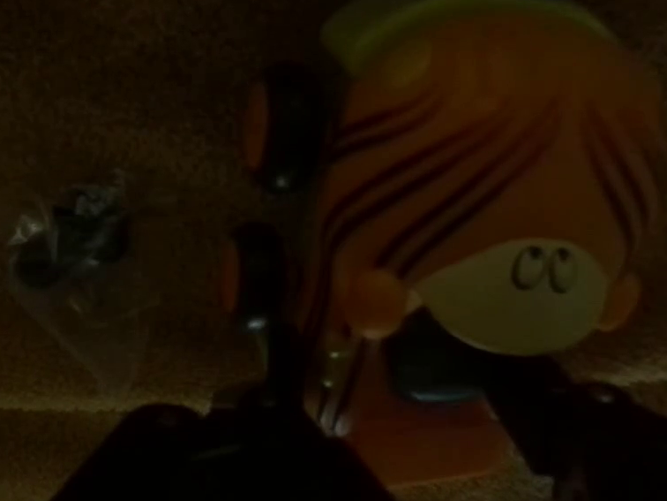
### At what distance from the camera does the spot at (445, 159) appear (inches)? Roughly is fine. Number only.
5

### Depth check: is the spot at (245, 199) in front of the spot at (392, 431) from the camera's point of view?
no

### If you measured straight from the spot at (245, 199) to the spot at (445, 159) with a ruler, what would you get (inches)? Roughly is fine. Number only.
3

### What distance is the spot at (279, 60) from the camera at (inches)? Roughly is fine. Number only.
6

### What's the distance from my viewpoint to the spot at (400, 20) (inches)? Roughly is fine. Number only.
5

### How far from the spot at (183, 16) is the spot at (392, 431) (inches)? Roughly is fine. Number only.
4

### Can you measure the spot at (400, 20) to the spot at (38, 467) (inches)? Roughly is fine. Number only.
8

